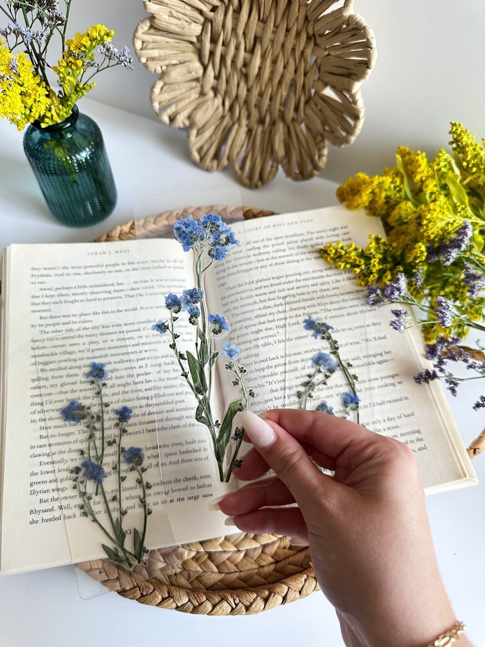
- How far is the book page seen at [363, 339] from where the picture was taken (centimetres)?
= 39.7
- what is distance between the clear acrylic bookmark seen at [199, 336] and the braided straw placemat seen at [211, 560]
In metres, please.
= 0.116
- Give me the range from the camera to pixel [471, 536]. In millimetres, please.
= 374
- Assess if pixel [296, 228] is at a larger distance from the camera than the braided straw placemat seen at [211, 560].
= Yes.
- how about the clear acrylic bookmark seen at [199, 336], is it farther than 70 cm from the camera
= No.
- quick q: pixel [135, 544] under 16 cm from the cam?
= No.
